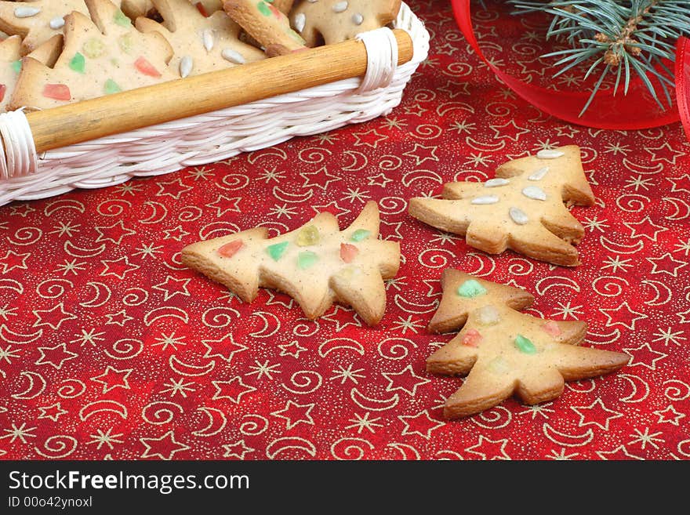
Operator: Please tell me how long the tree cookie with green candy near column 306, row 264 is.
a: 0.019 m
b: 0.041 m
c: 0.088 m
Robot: c
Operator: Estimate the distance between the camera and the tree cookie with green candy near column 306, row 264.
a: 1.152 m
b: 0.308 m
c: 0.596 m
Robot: c
